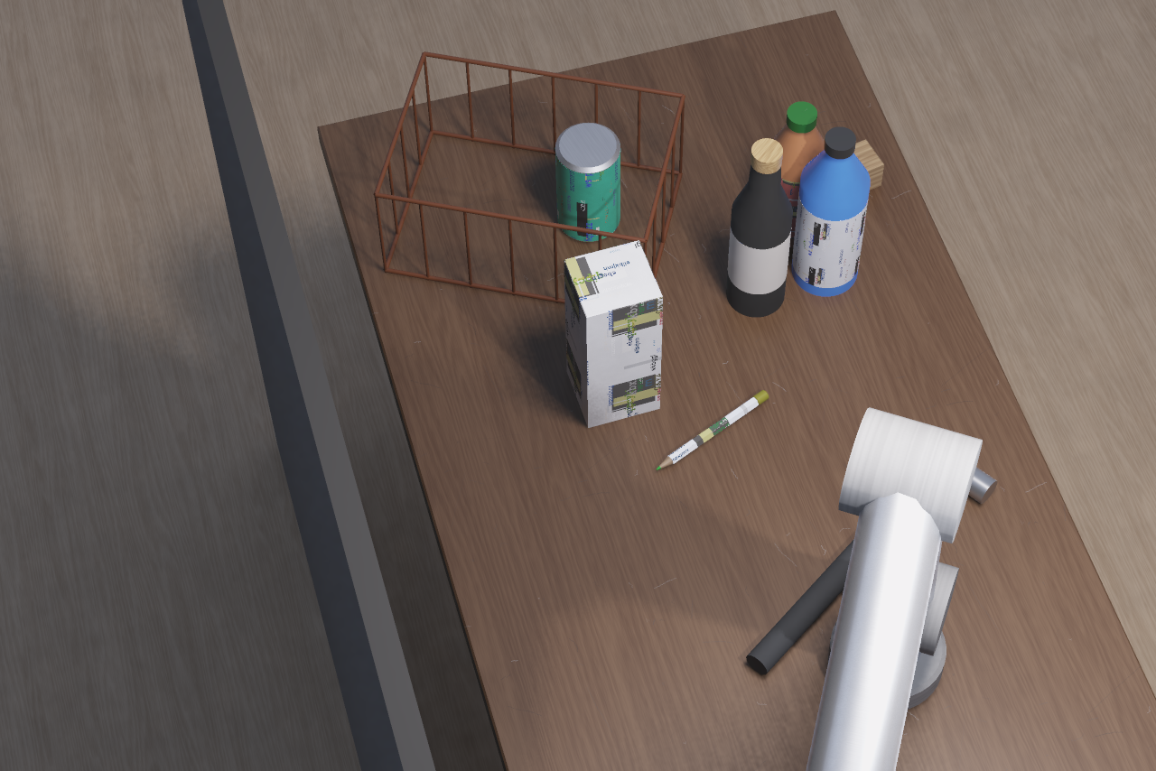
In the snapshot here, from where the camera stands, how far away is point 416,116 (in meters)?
2.52

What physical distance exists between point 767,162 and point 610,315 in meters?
0.21

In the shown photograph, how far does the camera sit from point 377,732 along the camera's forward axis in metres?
1.92

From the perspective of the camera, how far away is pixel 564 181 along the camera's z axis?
2456 mm

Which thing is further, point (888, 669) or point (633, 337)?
point (633, 337)

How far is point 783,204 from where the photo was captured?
235.0cm

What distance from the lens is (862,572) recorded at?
69.65 inches

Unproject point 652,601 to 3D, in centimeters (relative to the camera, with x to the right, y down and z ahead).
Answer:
(7.0, 20.4, 229.2)

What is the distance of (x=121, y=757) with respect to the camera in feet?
9.42

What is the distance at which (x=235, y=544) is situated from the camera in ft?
9.95

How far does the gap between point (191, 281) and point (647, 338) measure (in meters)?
1.13

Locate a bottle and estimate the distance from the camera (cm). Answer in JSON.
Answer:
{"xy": [759, 236], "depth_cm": 236.0}

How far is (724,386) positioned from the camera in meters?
2.43

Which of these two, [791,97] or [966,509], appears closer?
[966,509]

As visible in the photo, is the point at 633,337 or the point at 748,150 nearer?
the point at 633,337

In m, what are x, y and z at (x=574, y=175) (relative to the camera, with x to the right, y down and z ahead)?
(-0.003, -0.211, 2.437)

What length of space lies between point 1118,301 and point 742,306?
93.8 centimetres

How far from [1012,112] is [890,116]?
0.17 m
